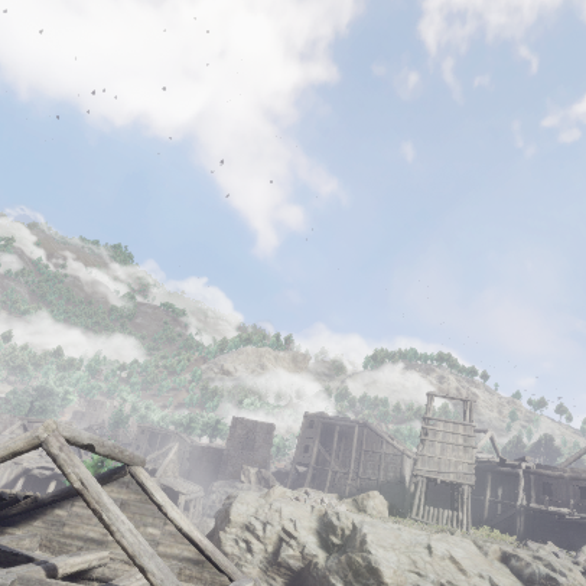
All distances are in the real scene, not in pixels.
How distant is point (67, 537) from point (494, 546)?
19.4 metres

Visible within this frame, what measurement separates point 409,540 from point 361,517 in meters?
2.71

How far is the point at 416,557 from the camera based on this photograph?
19791 millimetres

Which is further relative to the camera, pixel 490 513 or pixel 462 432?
pixel 490 513

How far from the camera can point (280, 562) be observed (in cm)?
2127

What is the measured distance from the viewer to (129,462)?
14.4 m

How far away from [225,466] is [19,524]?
4978 cm

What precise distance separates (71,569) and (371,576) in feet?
41.0

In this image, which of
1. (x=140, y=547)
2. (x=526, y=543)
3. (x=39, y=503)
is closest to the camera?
(x=140, y=547)

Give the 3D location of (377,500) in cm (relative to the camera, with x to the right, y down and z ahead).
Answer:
(530, 1315, 2728)

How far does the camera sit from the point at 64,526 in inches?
559

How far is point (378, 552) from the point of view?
63.4 feet

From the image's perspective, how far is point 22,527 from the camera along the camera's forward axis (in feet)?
46.7

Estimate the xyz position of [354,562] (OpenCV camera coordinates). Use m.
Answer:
(2.75, 12.09, 19.27)

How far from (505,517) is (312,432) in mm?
24548

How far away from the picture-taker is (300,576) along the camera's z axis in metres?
21.1

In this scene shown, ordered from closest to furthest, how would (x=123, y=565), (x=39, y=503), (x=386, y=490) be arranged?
1. (x=123, y=565)
2. (x=39, y=503)
3. (x=386, y=490)

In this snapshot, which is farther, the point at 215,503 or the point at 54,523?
the point at 215,503

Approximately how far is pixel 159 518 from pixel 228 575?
2.78m

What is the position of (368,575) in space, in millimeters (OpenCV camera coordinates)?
(3297, 12342, 18706)

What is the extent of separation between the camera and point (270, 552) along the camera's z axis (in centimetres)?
2198

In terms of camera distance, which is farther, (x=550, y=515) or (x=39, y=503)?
(x=550, y=515)

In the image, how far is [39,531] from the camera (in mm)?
14155
